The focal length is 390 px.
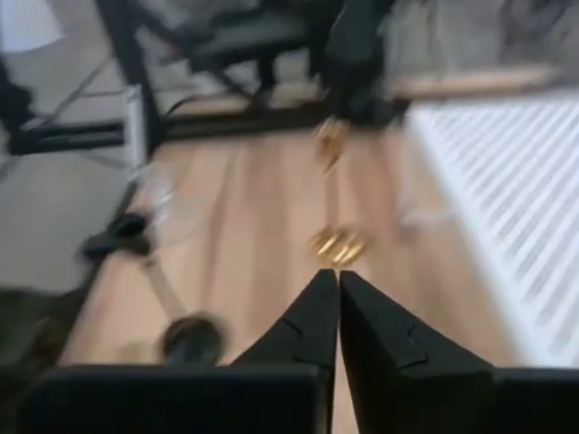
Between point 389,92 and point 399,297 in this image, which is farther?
point 389,92

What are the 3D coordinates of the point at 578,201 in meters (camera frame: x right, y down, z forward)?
(0.214, -0.011, 0.283)

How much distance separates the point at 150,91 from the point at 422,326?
2.229ft

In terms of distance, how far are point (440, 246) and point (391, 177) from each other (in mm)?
148

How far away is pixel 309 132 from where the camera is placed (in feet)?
2.300

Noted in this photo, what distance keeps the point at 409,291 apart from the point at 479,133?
0.178 meters

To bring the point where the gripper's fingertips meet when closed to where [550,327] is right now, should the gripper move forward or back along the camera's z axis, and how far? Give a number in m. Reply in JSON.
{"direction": "forward", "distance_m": 0.102}

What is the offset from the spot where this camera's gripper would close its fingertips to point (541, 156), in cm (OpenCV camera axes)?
(20.2, -7.1, 22.1)

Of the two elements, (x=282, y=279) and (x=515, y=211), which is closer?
(x=515, y=211)

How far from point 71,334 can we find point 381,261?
0.350 metres

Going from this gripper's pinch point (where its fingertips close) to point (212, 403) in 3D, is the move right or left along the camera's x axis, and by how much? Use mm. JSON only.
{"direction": "left", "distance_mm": 21}

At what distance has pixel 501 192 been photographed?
29.9cm

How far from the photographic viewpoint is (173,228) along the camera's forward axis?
53.5 centimetres

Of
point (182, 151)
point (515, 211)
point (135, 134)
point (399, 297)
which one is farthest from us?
point (182, 151)

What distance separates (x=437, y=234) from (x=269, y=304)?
22.6 cm

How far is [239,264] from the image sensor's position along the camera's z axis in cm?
47.7

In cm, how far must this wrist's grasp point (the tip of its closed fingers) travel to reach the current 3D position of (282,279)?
35.1

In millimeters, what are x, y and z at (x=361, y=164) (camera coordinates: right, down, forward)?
(113, -82, 613)

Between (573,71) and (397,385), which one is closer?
(397,385)

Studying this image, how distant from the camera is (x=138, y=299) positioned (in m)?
0.451

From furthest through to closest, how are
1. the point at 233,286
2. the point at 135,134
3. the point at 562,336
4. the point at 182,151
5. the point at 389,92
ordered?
the point at 389,92 > the point at 182,151 > the point at 135,134 > the point at 233,286 > the point at 562,336

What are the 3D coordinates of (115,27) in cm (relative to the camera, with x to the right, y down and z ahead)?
(-25.5, -27.9, 58.3)

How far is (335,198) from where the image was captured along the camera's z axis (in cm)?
55.7

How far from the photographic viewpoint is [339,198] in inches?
21.90

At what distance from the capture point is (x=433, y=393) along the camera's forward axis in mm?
46

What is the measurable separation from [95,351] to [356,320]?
406mm

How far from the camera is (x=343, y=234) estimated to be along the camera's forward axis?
49.1 cm
